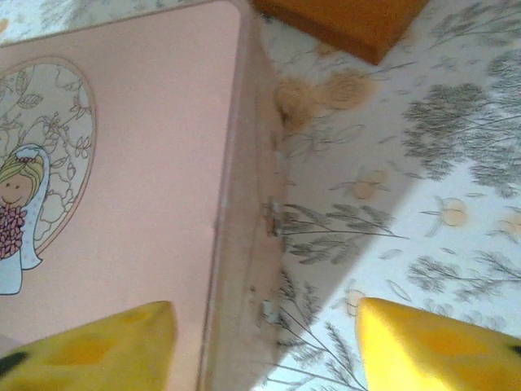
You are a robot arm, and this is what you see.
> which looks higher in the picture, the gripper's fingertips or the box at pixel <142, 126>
In the picture, the box at pixel <142, 126> appears higher than the gripper's fingertips.
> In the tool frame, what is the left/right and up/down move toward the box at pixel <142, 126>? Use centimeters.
Shift 5.1 cm to the left and 4.2 cm up.
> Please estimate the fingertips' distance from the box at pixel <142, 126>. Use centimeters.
That's about 9.2 cm.
